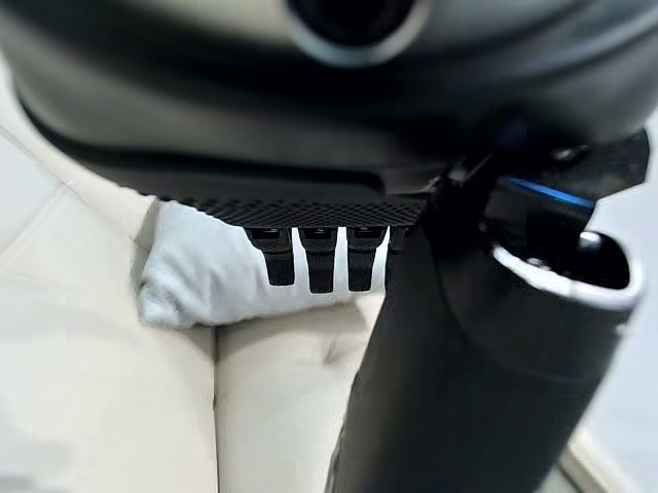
From where this photo was taken, how far away is the surface at <364, 214> in meters? Format: JSON
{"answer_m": 0.081}
From where this photo was taken, how far away is the surface at <473, 372> in meters? Format: JSON
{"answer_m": 0.063}
From where this photo was taken, how far away is the surface at <165, 314> in meters? Format: JSON
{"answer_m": 0.429}
From where this photo was taken, how far away is the surface at <523, 383> in meters? Format: JSON
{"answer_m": 0.060}
From where this photo was taken, how far away is the surface at <520, 414> in meters? Format: JSON
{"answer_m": 0.063}
From where this photo was taken, how far away is the surface at <411, 298> in meters? Format: JSON
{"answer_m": 0.070}
